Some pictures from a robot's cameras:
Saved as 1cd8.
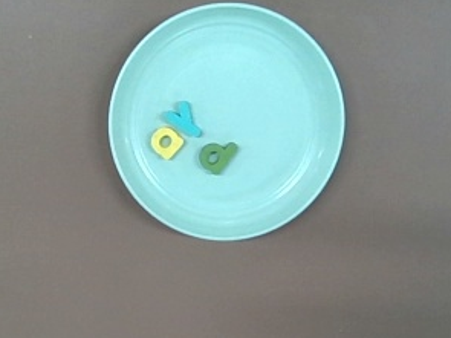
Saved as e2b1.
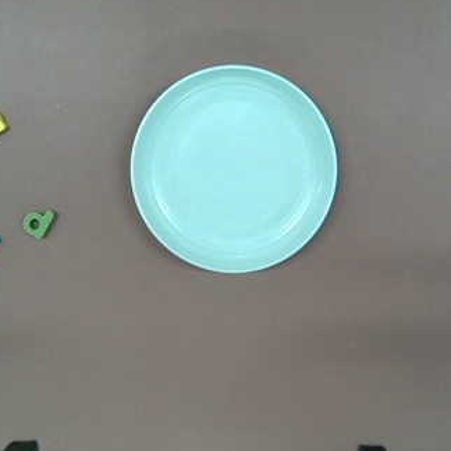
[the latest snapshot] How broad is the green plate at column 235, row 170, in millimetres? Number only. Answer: 200
